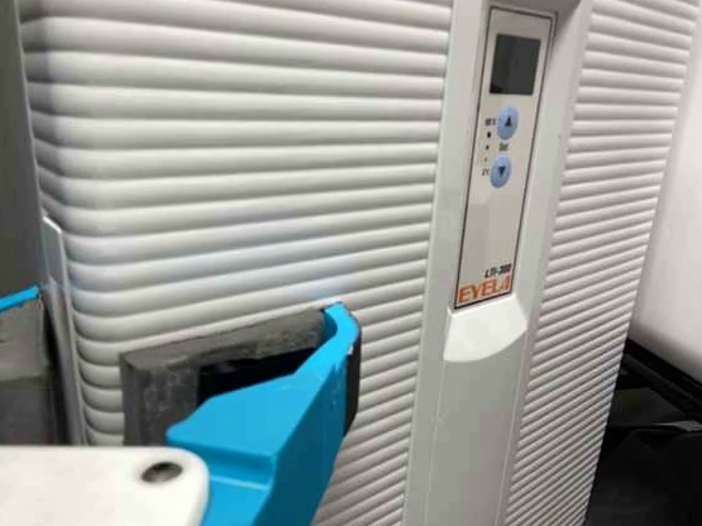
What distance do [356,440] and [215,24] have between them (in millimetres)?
162

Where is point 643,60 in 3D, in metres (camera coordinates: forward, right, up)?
(0.296, 0.148, 0.103)

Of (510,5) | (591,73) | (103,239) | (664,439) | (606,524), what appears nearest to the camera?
(103,239)

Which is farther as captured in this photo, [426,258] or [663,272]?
[663,272]

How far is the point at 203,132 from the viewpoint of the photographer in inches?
6.13

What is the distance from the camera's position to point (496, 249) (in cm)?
26.2

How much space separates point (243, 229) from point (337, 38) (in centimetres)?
6.4

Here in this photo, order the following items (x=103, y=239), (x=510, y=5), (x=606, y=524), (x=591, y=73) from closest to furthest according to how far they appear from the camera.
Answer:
(x=103, y=239)
(x=510, y=5)
(x=591, y=73)
(x=606, y=524)

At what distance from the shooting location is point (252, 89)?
0.528 ft

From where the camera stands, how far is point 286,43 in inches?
6.43

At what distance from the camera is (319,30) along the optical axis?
0.553ft

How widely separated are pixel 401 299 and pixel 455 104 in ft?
0.252

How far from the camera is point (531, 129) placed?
0.830 ft

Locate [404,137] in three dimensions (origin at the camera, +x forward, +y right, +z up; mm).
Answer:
(203, 19, 45)

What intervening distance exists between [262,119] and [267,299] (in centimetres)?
5.7

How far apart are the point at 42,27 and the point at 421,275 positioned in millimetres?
153

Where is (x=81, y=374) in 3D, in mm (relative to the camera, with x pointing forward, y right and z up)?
(166, -80, -33)

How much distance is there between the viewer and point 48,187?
0.507 ft

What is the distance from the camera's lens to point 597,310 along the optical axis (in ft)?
1.142

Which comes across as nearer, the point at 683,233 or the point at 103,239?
the point at 103,239

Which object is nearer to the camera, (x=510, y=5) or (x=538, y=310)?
(x=510, y=5)

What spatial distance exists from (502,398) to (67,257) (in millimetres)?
223

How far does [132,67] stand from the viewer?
14.1cm
